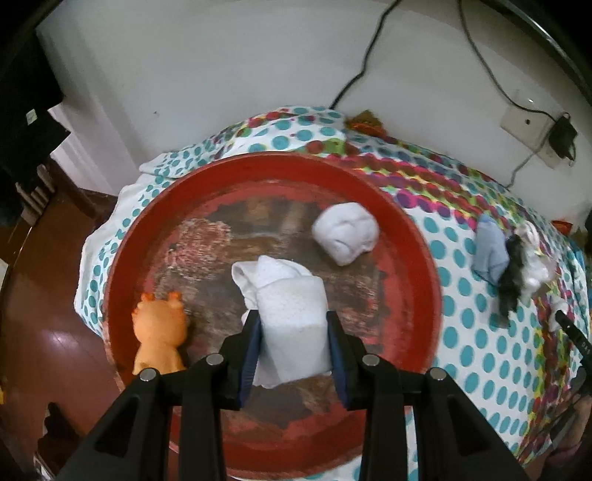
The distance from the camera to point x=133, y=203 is 457 mm.
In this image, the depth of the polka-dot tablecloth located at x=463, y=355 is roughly 176 mm.
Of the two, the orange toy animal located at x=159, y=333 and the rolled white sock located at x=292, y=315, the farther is the orange toy animal.
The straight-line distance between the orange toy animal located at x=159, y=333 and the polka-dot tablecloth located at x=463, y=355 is 296 mm.
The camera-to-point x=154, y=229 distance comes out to 230 mm.
